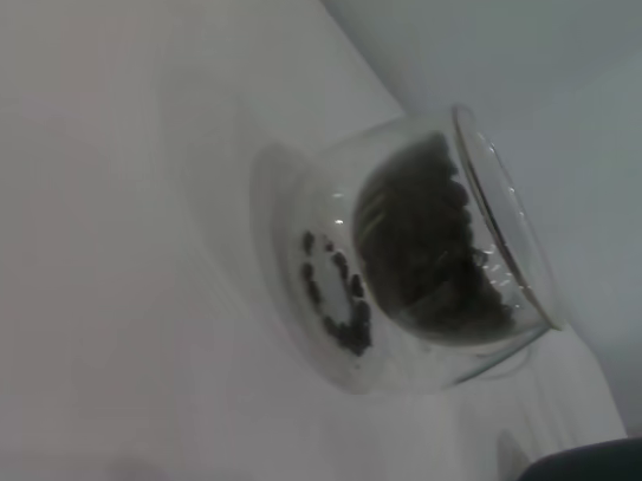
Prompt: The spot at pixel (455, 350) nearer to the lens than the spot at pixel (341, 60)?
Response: Yes

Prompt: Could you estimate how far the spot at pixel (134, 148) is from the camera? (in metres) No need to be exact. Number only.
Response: 0.20

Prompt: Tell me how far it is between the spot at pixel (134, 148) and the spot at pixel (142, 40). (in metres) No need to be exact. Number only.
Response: 0.05

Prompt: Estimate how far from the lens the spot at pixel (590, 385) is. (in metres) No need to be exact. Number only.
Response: 0.79

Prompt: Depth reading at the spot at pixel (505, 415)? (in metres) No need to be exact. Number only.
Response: 0.44

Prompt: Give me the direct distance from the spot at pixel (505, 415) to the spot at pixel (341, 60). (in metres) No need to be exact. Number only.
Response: 0.24

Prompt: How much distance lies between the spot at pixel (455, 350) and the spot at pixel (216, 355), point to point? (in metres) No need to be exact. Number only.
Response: 0.09

